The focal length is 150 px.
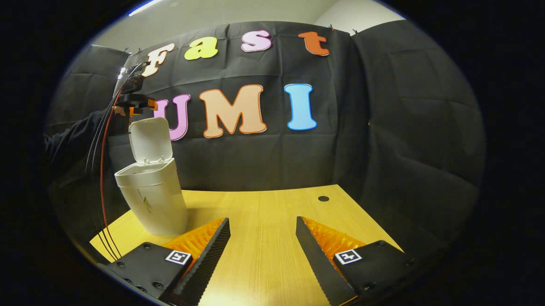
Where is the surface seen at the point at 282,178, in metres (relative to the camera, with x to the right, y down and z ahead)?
(0.055, 0.159, 0.842)

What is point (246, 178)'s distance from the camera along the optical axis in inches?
33.07

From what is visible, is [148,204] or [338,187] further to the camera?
[338,187]

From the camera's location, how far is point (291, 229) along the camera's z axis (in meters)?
0.454

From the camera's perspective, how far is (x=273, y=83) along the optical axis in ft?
2.443

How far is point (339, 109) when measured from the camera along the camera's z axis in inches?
30.80

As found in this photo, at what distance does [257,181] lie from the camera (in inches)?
33.20

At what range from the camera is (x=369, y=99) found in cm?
77.9

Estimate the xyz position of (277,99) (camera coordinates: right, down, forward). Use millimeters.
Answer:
(32, -321, 759)

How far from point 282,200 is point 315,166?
295 millimetres

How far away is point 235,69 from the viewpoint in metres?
0.727

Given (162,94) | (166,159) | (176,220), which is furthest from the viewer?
(162,94)

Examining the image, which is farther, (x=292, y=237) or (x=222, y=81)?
(x=222, y=81)

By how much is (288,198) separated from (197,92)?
82.0cm

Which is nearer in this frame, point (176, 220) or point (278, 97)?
point (176, 220)

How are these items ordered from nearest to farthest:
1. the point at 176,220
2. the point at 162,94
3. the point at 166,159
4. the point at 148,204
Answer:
the point at 148,204 < the point at 176,220 < the point at 166,159 < the point at 162,94

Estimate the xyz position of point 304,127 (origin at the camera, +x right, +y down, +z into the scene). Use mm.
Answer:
(168, -155, 786)

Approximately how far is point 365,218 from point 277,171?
0.529m

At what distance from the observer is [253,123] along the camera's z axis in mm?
783

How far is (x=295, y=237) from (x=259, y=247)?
0.393 feet

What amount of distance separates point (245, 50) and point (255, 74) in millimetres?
224

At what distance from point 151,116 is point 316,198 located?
3.737 ft

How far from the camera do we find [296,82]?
748 millimetres
